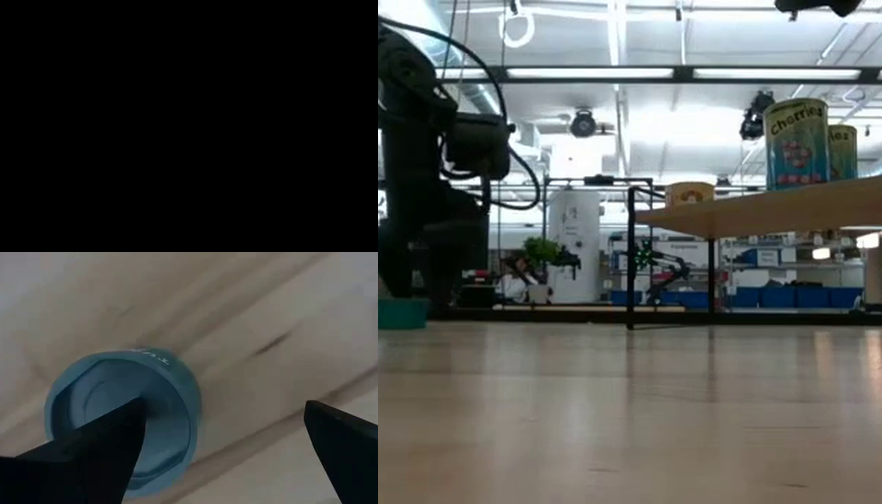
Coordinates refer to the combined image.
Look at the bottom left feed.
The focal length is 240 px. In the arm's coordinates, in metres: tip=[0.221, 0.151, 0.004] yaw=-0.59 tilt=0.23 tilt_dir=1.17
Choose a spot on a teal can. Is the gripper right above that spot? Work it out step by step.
Teal can: at (164, 425)
Spot straight below the gripper: (230, 404)
Error right in the image ≈ -0.031 m
Error up in the image ≈ -0.006 m
Image right, in the arm's axes = (cos(yaw), sin(yaw)) = (cos(-0.59), sin(-0.59)) = (0.831, -0.556)
Image up, in the arm's axes = (-sin(yaw), cos(yaw)) = (0.556, 0.831)
Move = error right × image right + error up × image up = -0.031 × (0.831, -0.556) + (-0.006) × (0.556, 0.831) = (-0.029, 0.012) m
Target = tip + move = (0.221, 0.151) + (-0.029, 0.012) = (0.192, 0.163) m
Length of the move = √((-0.029)² + 0.012²) = 0.031 m
Lined up (within 0.02 m)? 0.031 ≥ 0.02, so no
